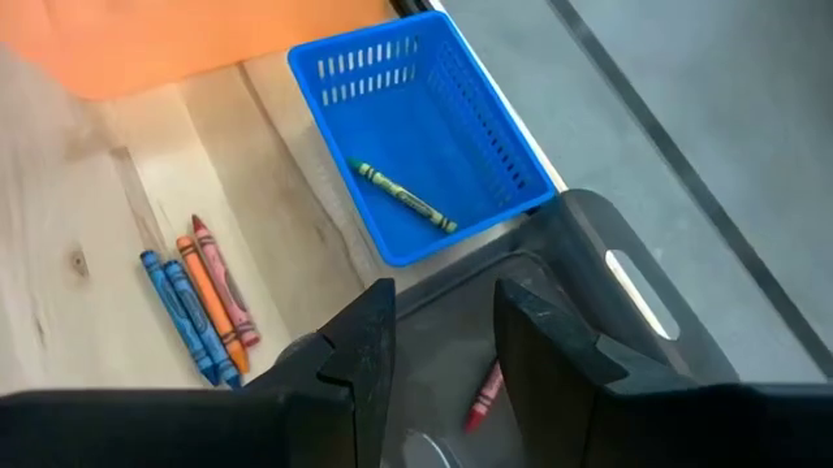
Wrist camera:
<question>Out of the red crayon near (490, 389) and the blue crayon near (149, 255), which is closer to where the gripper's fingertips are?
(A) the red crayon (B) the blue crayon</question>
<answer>A</answer>
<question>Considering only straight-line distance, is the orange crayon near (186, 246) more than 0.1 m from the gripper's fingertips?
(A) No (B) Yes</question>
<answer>B</answer>
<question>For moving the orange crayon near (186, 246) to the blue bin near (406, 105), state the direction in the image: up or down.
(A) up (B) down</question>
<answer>A</answer>
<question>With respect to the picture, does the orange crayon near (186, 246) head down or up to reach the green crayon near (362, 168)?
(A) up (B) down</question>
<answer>A</answer>
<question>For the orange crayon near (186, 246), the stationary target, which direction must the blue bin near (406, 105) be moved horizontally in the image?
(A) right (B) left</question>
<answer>B</answer>
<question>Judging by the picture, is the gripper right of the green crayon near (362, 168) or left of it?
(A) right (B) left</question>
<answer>A</answer>
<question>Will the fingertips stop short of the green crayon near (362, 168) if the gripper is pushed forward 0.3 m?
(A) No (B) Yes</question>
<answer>A</answer>
